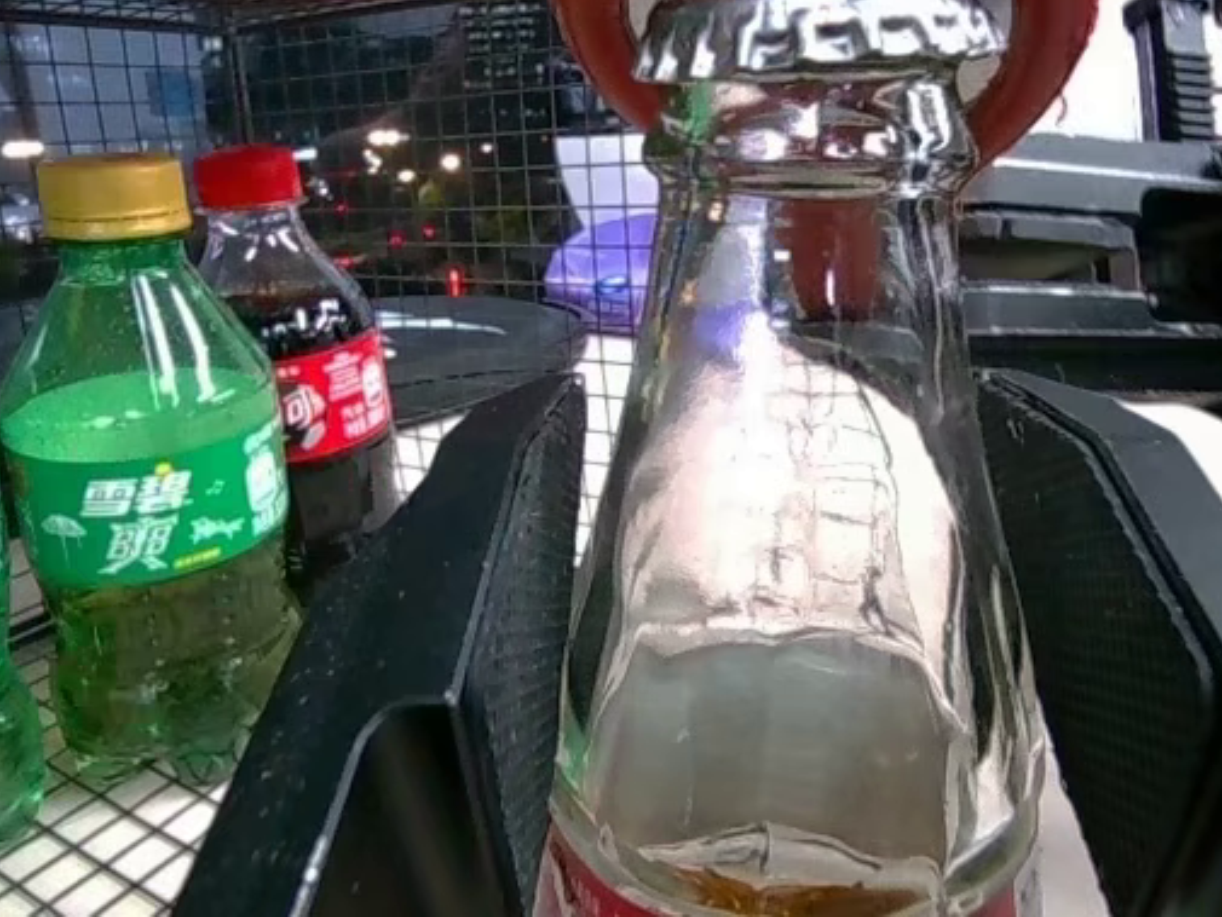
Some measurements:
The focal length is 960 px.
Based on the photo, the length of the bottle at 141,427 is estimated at 6.3 inches.
